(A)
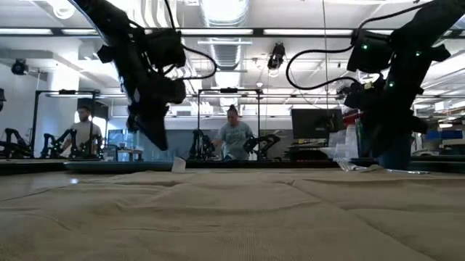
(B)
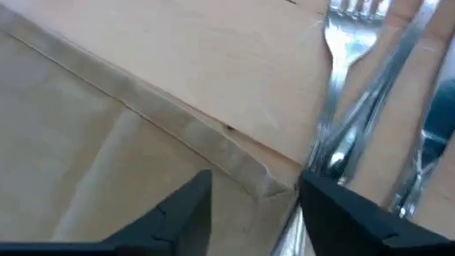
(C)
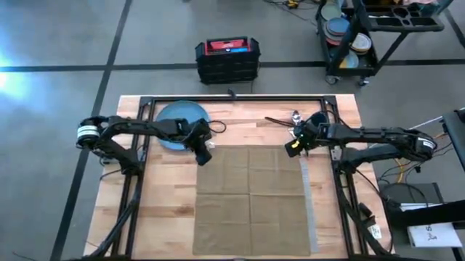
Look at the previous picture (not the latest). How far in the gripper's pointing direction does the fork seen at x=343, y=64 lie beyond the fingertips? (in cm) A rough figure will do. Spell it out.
five centimetres
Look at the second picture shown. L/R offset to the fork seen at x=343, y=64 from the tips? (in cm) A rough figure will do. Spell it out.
right by four centimetres
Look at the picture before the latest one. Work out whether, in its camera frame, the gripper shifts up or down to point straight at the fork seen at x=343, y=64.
up
